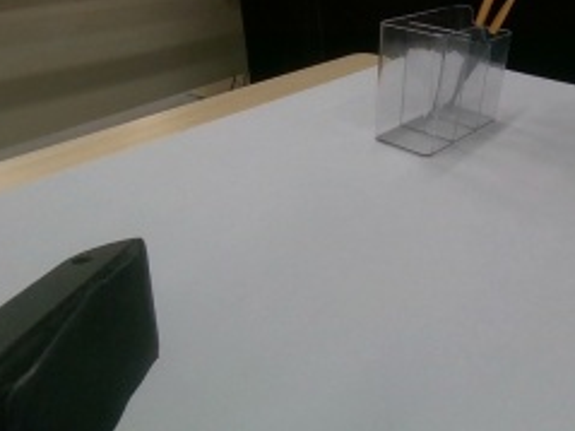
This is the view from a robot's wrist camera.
What is the depth value of the surface at (x=494, y=126)?
Answer: The depth of the surface at (x=494, y=126) is 19.1 inches.
How far off is the surface at (x=309, y=63) from whoever took this picture?
Answer: From the viewpoint of this photo, the surface at (x=309, y=63) is 60.7 inches away.
So is the surface at (x=441, y=148) further from the camera than 10 inches, would you say?
Answer: Yes
Roughly how far is the surface at (x=494, y=126) from the surface at (x=441, y=148) in the actual scene?
Answer: Taking depth into account, the surface at (x=494, y=126) and the surface at (x=441, y=148) are 3.3 inches apart.
Does the surface at (x=352, y=145) fall at a range of less than 8 inches from the camera?
Answer: No
If I'm looking through this camera, how far away is the surface at (x=30, y=116)?
Answer: The distance from the camera to the surface at (x=30, y=116) is 60.5 inches.
Measured from the camera, is the surface at (x=501, y=285) farther than the surface at (x=224, y=172)?
Answer: No
